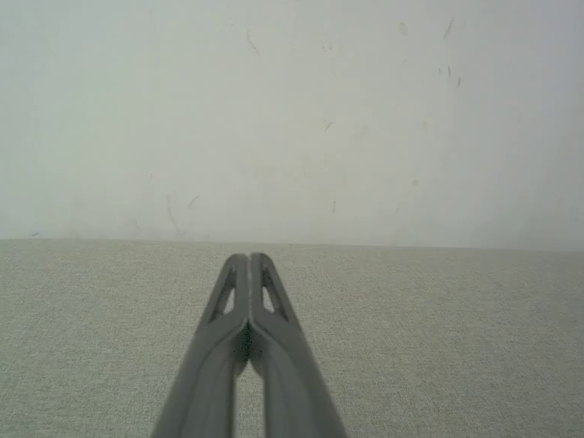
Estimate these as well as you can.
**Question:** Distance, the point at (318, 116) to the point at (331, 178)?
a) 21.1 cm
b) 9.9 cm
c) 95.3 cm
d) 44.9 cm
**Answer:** b) 9.9 cm

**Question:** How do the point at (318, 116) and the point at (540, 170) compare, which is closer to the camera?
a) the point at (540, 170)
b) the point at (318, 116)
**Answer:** b) the point at (318, 116)

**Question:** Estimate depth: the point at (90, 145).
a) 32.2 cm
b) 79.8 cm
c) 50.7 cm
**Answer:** c) 50.7 cm

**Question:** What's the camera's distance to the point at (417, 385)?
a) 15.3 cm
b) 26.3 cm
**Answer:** b) 26.3 cm

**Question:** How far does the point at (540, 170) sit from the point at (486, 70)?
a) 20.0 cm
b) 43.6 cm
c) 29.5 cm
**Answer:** a) 20.0 cm

